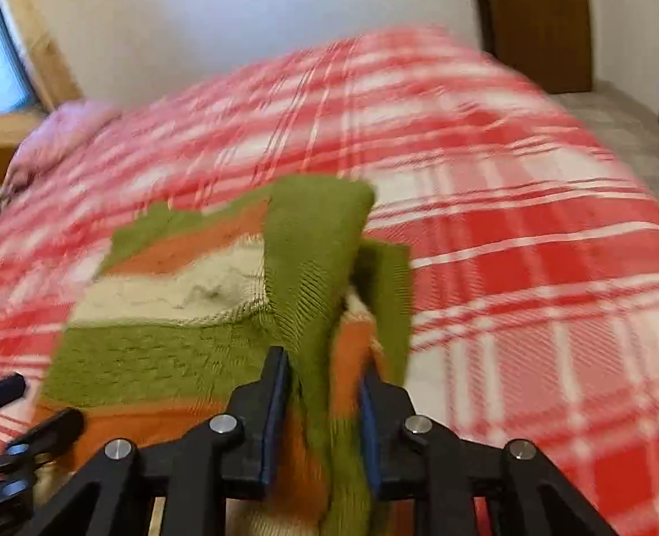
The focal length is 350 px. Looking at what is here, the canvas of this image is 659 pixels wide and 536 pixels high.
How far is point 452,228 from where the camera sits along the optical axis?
0.216 metres

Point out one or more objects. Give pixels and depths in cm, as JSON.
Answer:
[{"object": "sweater", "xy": [200, 329], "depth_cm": 15.9}]

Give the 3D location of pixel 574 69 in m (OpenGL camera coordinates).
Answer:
(1.643, 1.306, -1.612)

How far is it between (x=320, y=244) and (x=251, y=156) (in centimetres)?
29.5

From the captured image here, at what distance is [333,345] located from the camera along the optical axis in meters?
0.121

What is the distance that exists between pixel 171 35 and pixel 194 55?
21.5 cm

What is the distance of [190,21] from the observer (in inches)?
63.86

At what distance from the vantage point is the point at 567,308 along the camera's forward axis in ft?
0.494

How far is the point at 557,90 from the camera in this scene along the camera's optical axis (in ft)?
5.650

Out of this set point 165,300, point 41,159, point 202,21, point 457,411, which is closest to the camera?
point 457,411

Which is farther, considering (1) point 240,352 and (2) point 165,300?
(2) point 165,300

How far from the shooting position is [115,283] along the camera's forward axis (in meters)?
0.199

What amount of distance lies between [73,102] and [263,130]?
1887 mm

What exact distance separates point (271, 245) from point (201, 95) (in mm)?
955

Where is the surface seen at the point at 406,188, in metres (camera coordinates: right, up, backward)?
(0.060, 0.061, -0.262)

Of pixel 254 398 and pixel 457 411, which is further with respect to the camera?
pixel 457 411

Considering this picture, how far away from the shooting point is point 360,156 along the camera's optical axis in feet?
1.052

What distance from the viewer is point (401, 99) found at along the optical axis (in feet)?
1.337
